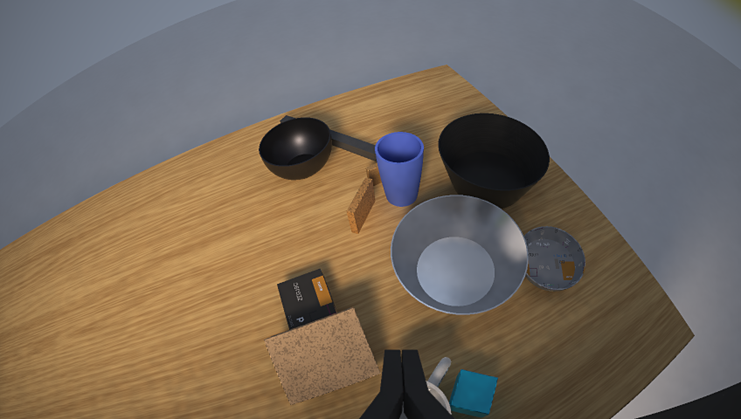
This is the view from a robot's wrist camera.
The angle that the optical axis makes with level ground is 51 degrees.
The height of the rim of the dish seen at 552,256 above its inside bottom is 0.02 m.
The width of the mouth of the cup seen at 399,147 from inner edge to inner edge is 0.06 m.
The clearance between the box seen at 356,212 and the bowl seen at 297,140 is 0.08 m.
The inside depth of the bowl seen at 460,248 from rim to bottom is 0.05 m.
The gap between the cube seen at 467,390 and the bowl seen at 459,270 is 0.06 m.
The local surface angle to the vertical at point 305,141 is 39 degrees.
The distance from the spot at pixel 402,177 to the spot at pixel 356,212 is 0.07 m.
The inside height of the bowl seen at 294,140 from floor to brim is 0.06 m.
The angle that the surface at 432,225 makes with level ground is 59 degrees.
